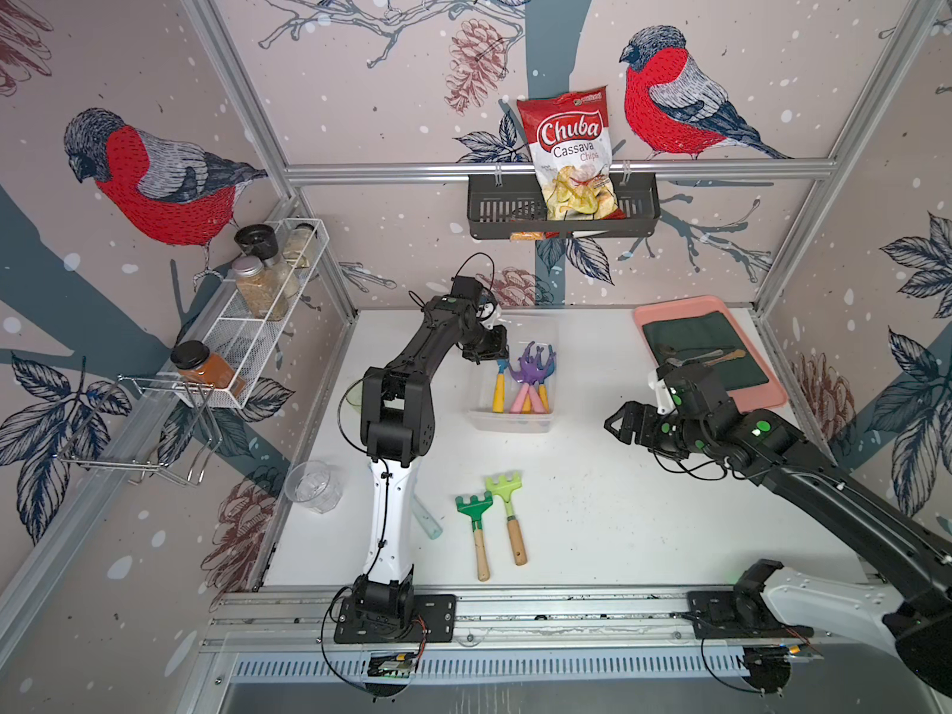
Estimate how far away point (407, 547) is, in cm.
67.6
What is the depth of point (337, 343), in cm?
122.5
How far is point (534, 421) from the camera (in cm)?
97.7
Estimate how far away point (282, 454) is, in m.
0.96
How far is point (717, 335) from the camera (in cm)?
115.9
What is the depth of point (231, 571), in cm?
80.1
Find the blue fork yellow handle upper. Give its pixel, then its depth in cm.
(544, 374), 105.2 cm
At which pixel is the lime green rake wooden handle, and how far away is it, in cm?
(506, 487), 90.3 cm
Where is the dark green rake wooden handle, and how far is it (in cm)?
(475, 509), 86.9 cm
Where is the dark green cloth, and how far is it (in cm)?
(708, 339), 115.1 cm
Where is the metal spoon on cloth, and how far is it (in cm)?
(672, 361), 108.9 cm
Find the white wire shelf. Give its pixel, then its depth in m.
(265, 291), 0.735 m
